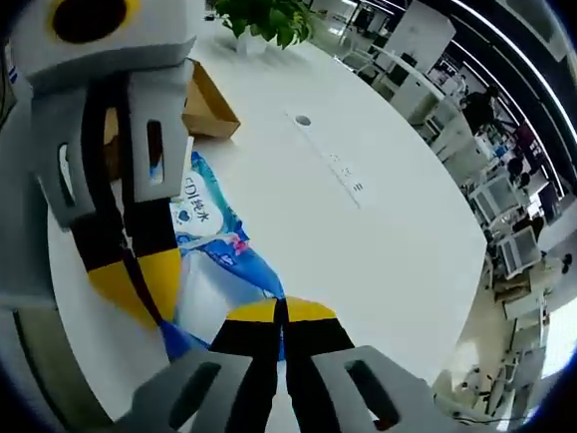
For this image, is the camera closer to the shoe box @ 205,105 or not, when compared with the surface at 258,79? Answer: yes
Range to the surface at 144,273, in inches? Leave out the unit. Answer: 3.0
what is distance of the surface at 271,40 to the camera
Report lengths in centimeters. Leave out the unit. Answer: 77.5
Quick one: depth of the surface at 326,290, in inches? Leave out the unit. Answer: 11.9
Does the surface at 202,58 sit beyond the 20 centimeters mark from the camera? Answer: yes
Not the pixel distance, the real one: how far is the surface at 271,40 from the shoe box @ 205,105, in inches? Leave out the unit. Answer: 29.8
